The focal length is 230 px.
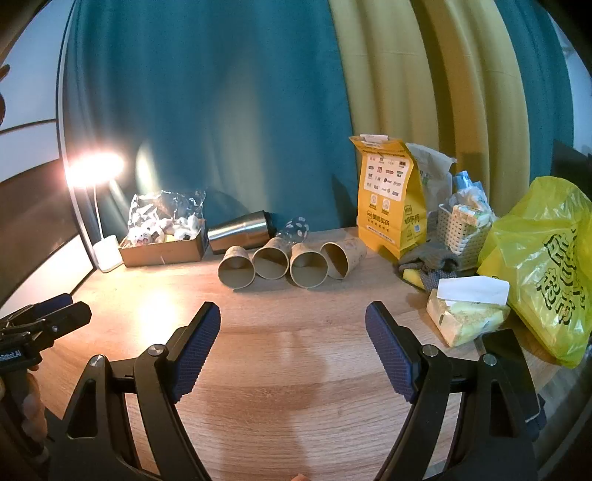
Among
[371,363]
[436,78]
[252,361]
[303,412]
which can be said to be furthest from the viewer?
[436,78]

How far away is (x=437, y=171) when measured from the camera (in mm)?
410

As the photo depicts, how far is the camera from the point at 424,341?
27.4cm

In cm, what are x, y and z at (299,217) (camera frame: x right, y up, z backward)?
(1.4, 6.6, -60.7)

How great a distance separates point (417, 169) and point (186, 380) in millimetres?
444

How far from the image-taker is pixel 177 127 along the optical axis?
491mm

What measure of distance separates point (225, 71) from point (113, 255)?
0.620 meters

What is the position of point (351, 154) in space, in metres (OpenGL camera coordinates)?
(0.155, 0.239, -0.579)

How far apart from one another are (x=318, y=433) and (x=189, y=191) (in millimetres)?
621

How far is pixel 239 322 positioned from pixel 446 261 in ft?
1.193

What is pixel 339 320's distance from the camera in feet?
1.134

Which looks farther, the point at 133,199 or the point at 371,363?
the point at 133,199

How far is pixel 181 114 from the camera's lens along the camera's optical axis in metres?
0.476

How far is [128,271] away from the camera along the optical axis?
0.518 meters

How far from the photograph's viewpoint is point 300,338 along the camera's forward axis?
12.68 inches

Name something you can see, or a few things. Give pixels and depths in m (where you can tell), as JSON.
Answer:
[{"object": "yellow bag", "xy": [548, 266]}, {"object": "yellow pouch", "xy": [389, 200], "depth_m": 0.423}, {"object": "white basket", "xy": [463, 229], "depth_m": 0.348}, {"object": "steel tumbler", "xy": [241, 235], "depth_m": 0.550}, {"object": "tissue pack", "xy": [466, 315], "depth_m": 0.240}, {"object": "worktop", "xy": [296, 370], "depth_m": 0.271}]

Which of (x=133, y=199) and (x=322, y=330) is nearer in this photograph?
(x=322, y=330)

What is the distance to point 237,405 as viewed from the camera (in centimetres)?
22.5
